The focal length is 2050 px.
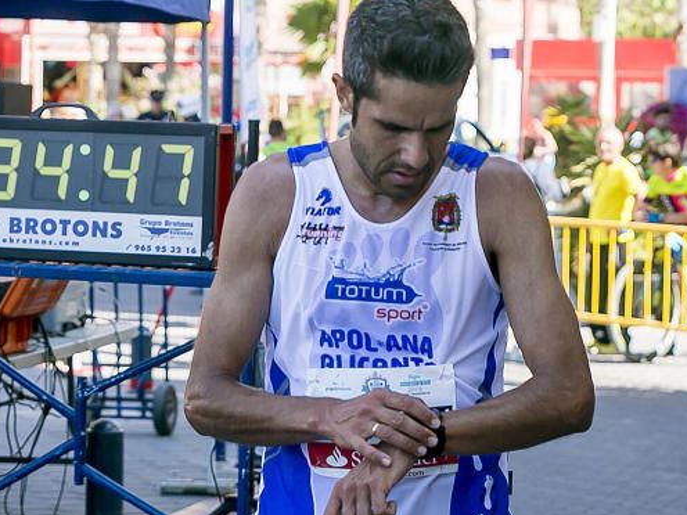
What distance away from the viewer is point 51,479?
34.7 feet

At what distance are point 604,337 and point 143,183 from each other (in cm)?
1100

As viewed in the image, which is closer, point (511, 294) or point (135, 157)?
point (511, 294)

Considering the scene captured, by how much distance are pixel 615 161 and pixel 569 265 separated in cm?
99

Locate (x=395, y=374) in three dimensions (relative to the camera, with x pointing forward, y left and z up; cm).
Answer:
(340, -9, -19)

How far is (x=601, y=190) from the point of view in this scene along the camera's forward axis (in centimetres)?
1651

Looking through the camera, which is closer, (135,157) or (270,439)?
(270,439)

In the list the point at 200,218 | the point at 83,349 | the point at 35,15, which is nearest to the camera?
the point at 200,218

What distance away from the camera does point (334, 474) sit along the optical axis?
342cm

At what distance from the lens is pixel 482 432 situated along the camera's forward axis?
10.8 feet

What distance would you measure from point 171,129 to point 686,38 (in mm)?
33109

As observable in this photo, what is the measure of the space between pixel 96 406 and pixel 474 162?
24.5 ft

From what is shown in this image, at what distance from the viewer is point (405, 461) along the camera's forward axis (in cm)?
319

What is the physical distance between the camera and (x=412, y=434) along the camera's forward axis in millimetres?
3191

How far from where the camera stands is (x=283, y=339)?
3503 millimetres

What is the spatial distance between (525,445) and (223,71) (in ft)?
17.3

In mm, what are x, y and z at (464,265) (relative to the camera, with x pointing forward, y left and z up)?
(3444, -203, -13)

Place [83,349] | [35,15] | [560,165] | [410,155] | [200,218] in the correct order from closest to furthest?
[410,155] < [200,218] < [83,349] < [35,15] < [560,165]

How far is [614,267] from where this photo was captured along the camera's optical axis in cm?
1562

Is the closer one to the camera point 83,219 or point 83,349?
point 83,219

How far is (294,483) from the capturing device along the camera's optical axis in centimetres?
349

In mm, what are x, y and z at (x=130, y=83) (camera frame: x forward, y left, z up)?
(64402, 6696, 5478)

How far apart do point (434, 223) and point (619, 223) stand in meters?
12.0
